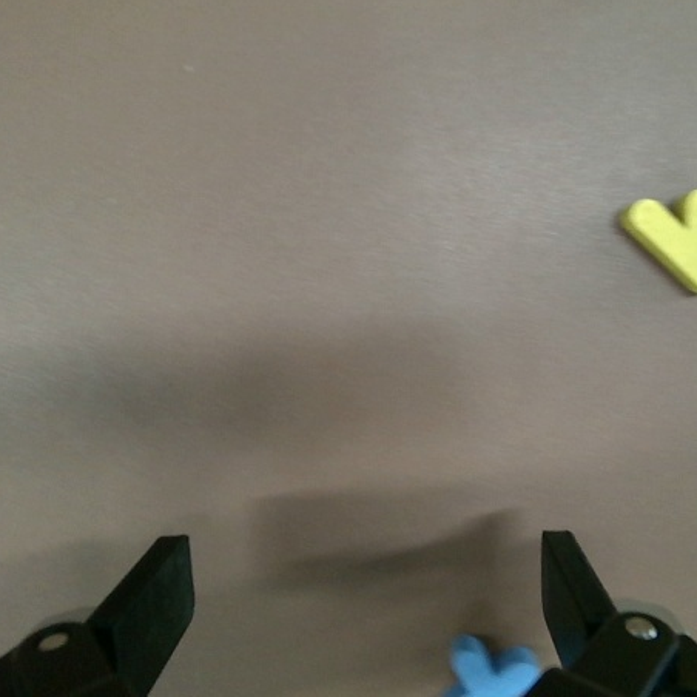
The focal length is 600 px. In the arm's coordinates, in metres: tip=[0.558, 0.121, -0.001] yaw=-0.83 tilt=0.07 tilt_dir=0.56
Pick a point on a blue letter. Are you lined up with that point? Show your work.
Blue letter: pixel (491, 673)
Going straight down, the gripper lands at: (367, 540)
Gap right in the image ≈ 0.034 m
Gap up in the image ≈ -0.037 m
Image right, in the arm's axes = (cos(yaw), sin(yaw)) = (cos(-0.83), sin(-0.83)) = (0.675, -0.738)
Image up, in the arm's axes = (-sin(yaw), cos(yaw)) = (0.738, 0.675)
Move = gap right × image right + gap up × image up = 0.034 × (0.675, -0.738) + (-0.037) × (0.738, 0.675) = (-0.004, -0.050) m
Goal = tip + move = (0.558, 0.121) + (-0.004, -0.050) = (0.554, 0.071) m
Distance to move = √((-0.004)² + (-0.050)²) = 0.050 m
Lined up (within 0.02 m)? 0.050 ≥ 0.02, so no
